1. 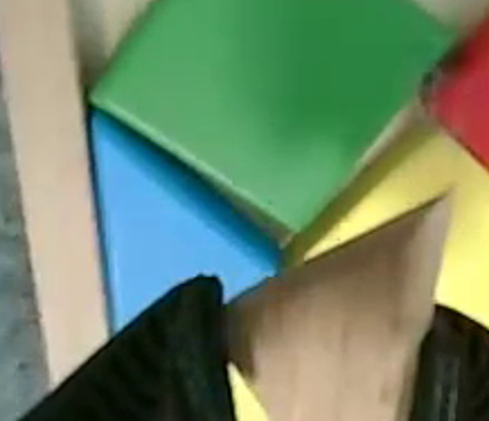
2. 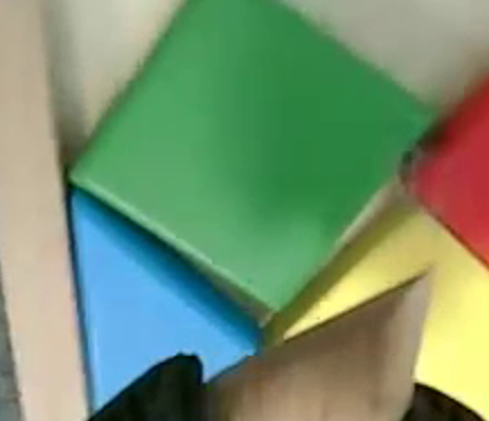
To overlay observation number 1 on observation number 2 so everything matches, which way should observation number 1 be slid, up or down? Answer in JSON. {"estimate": "down"}
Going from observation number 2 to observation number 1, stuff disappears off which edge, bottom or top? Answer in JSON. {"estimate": "top"}
